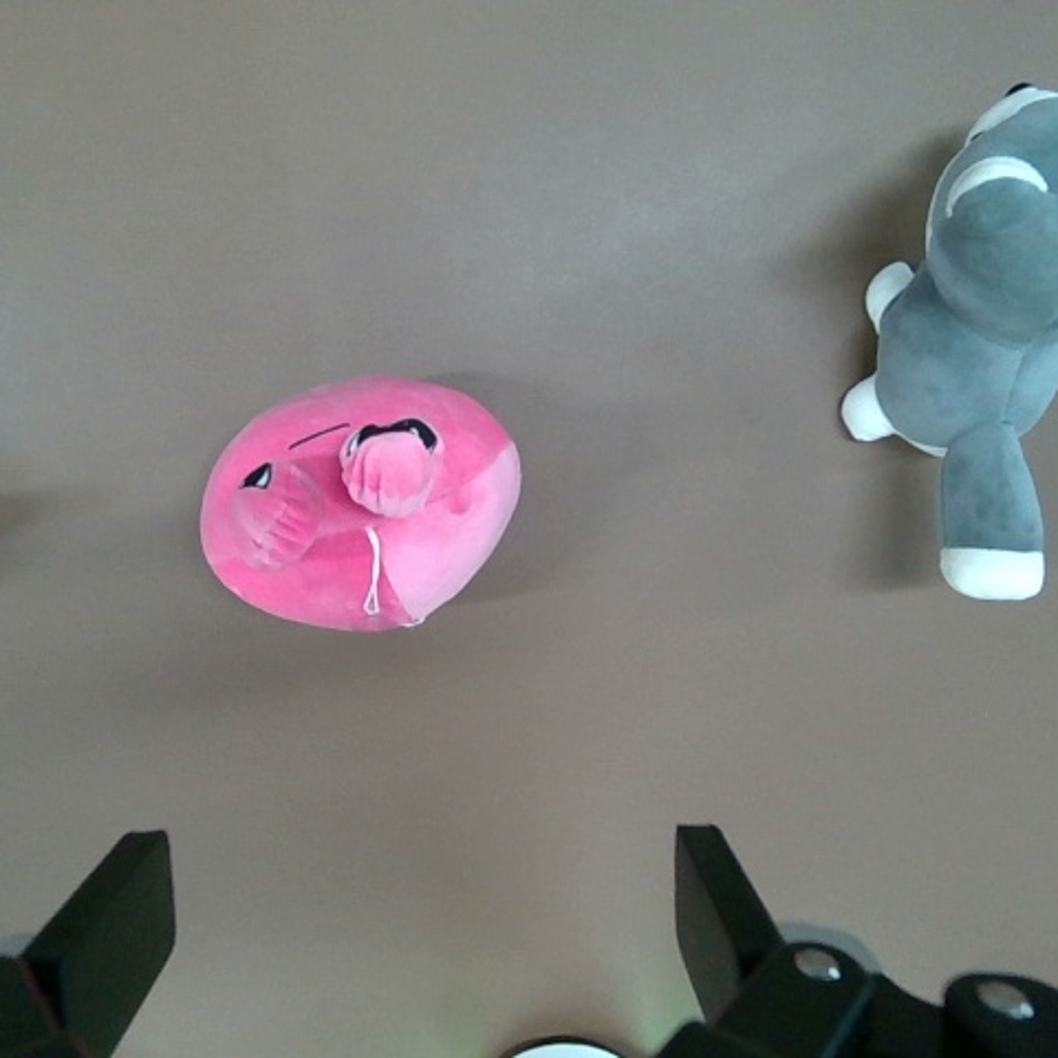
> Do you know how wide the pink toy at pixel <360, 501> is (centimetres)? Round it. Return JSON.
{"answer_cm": 18}
